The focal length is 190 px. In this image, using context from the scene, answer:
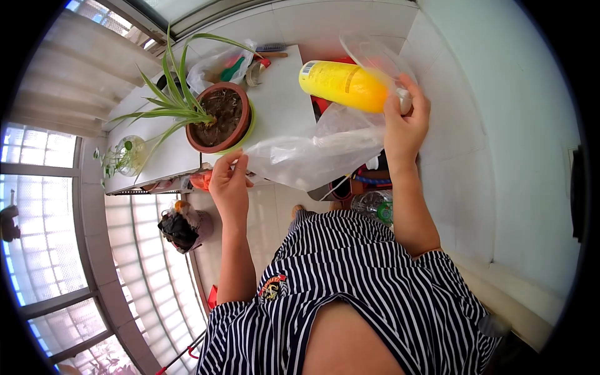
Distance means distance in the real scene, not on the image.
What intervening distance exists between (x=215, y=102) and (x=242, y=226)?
1.207ft

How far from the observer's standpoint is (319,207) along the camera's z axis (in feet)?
4.26

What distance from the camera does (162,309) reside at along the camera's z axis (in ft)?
3.31

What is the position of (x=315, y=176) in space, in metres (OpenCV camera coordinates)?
(0.045, -0.032, 0.366)

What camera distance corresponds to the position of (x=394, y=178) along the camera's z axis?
0.896 ft

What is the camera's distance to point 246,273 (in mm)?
335

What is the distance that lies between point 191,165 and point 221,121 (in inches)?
8.75

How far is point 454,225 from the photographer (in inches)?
17.20

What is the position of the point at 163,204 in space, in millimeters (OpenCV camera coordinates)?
(-986, 83, 1224)

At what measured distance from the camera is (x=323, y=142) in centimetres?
28.5

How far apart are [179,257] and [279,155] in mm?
1510

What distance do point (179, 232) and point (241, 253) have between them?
109.1cm

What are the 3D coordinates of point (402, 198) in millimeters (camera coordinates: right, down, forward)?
(182, 8, 277)

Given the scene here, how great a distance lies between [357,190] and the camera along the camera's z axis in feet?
2.30

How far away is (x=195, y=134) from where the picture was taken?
47.1 cm

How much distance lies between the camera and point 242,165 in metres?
0.33
